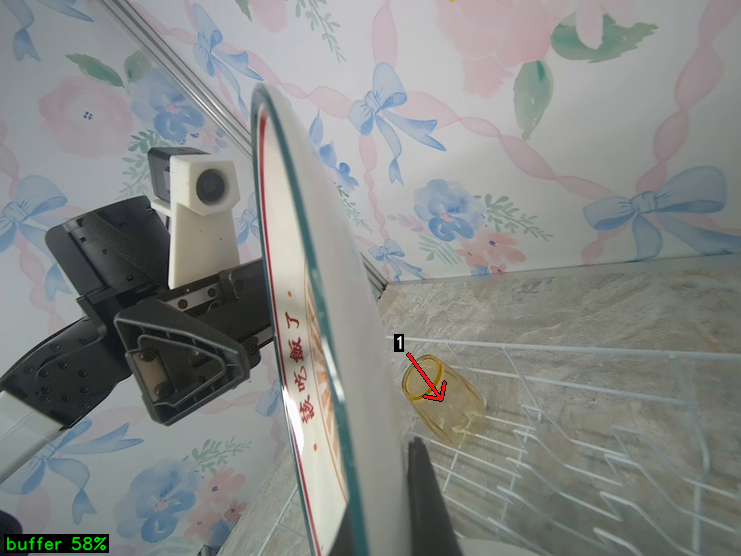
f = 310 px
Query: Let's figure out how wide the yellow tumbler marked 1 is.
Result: 72 mm
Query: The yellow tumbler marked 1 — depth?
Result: 380 mm
